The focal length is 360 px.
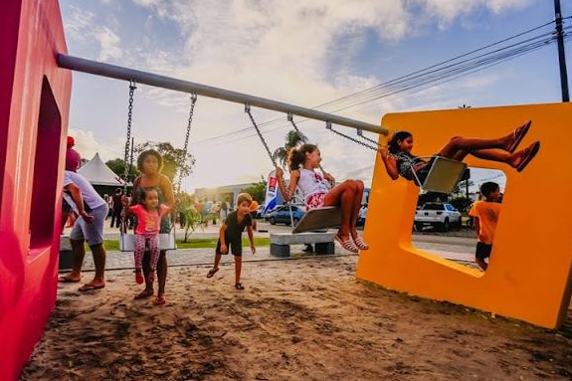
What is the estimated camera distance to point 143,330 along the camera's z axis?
363 centimetres

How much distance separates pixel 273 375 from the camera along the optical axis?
2.80m

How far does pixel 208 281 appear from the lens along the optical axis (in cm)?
599

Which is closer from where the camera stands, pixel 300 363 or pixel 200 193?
pixel 300 363

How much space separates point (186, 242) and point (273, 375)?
9568 millimetres

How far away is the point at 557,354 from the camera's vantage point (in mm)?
3379

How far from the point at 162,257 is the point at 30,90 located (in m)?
2.73

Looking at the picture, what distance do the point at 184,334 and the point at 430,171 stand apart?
3209 millimetres

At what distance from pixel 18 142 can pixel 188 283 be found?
4120mm

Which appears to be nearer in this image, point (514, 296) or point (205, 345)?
point (205, 345)

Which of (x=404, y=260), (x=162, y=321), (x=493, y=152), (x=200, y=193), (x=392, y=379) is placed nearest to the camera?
(x=392, y=379)

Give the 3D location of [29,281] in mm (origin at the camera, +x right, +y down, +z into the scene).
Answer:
(-1898, 668, 2689)

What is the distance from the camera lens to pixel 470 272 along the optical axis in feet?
16.3

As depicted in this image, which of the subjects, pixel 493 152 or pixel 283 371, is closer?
pixel 283 371

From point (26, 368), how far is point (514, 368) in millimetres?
3908

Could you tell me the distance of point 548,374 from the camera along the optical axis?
2.95 meters

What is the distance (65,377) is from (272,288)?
3.21m

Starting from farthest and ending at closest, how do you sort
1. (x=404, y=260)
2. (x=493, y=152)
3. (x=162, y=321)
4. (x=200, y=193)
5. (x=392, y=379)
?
1. (x=200, y=193)
2. (x=404, y=260)
3. (x=493, y=152)
4. (x=162, y=321)
5. (x=392, y=379)

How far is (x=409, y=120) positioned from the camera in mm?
5865

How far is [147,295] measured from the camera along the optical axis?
190 inches

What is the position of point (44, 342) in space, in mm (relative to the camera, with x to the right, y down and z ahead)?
(-2129, 1339, 3212)

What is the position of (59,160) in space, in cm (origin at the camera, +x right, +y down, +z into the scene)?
(-235, -31, 373)

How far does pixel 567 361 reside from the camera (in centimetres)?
323
